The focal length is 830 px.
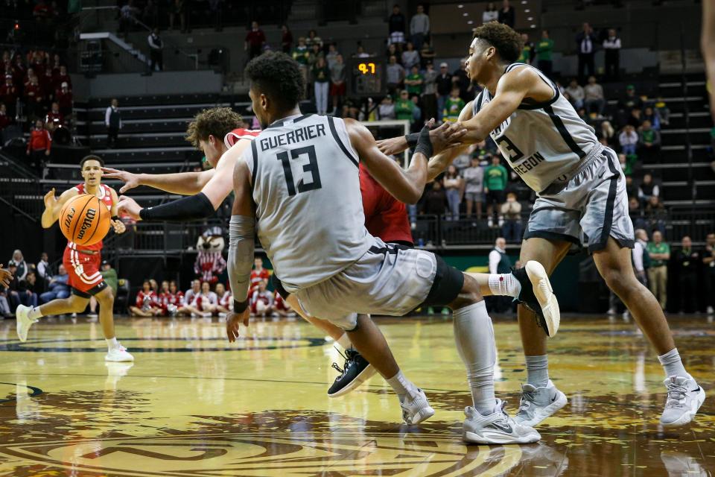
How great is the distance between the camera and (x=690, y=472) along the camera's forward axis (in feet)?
10.5

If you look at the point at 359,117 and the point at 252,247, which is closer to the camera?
the point at 252,247

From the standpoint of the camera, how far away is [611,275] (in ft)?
14.1

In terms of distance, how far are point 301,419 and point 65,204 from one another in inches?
177

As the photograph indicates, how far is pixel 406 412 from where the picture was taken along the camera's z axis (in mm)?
4273

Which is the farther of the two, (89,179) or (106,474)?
(89,179)

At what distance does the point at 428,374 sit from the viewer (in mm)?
6566

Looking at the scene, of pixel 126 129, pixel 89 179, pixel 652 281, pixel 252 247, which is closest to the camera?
pixel 252 247

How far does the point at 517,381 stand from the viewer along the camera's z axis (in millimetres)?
5992

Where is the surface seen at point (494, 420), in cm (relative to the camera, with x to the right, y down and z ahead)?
(63, 84, 385)

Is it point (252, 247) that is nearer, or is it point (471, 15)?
point (252, 247)

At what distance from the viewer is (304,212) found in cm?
370

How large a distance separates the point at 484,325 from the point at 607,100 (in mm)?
19347

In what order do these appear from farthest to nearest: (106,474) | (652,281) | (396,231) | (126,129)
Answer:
(126,129) > (652,281) > (396,231) > (106,474)

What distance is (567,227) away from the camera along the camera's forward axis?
4.49 m

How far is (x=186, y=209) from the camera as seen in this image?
4.35 meters

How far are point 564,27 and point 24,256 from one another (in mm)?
16223

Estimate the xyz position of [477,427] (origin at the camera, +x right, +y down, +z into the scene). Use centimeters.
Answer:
(55, 87, 382)

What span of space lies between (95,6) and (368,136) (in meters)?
26.3

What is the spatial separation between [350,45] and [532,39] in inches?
222

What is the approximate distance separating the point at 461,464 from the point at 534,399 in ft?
3.54

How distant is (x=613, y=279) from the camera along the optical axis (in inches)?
169

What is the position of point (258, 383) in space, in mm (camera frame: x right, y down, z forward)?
(-718, 1046, 6020)
